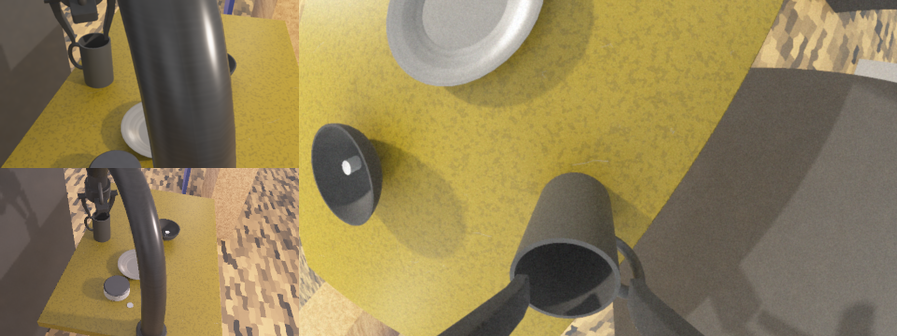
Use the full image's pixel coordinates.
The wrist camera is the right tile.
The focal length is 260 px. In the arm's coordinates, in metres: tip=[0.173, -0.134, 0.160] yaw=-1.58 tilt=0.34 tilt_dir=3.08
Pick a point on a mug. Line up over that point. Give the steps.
Mug: at (572, 266)
Where the gripper would land: (584, 210)
Error right in the image ≈ -0.008 m
Error up in the image ≈ -0.030 m
Image right, in the arm's axes = (cos(yaw), sin(yaw)) = (cos(-1.58), sin(-1.58)) = (-0.009, -1.000)
Image up, in the arm's axes = (-sin(yaw), cos(yaw)) = (1.000, -0.009)
Move = error right × image right + error up × image up = -0.008 × (-0.009, -1.000) + (-0.030) × (1.000, -0.009) = (-0.030, 0.008) m
Target = tip + move = (0.173, -0.134) + (-0.030, 0.008) = (0.143, -0.126) m
Length of the move = √((-0.030)² + 0.008²) = 0.031 m
Lined up before moving (within 0.02 m)? 0.031 ≥ 0.02, so no
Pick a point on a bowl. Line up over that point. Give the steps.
Bowl: at (340, 186)
Where the gripper would land: (584, 210)
Error right in the image ≈ -0.302 m
Error up in the image ≈ 0.023 m
Image right, in the arm's axes = (cos(yaw), sin(yaw)) = (cos(-1.58), sin(-1.58)) = (-0.009, -1.000)
Image up, in the arm's axes = (-sin(yaw), cos(yaw)) = (1.000, -0.009)
Move = error right × image right + error up × image up = -0.302 × (-0.009, -1.000) + 0.023 × (1.000, -0.009) = (0.026, 0.302) m
Target = tip + move = (0.173, -0.134) + (0.026, 0.302) = (0.199, 0.168) m
Length of the move = √(0.026² + 0.302²) = 0.303 m
Lined up before moving (within 0.02 m)? 0.303 ≥ 0.02, so no
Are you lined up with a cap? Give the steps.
Cap: at (351, 164)
Where the gripper would land: (584, 210)
Error right in the image ≈ -0.264 m
Error up in the image ≈ 0.051 m
Image right, in the arm's axes = (cos(yaw), sin(yaw)) = (cos(-1.58), sin(-1.58)) = (-0.009, -1.000)
Image up, in the arm's axes = (-sin(yaw), cos(yaw)) = (1.000, -0.009)
Move = error right × image right + error up × image up = -0.264 × (-0.009, -1.000) + 0.051 × (1.000, -0.009) = (0.053, 0.264) m
Target = tip + move = (0.173, -0.134) + (0.053, 0.264) = (0.226, 0.130) m
Length of the move = √(0.053² + 0.264²) = 0.269 m
Lined up (within 0.02 m)? 0.269 ≥ 0.02, so no
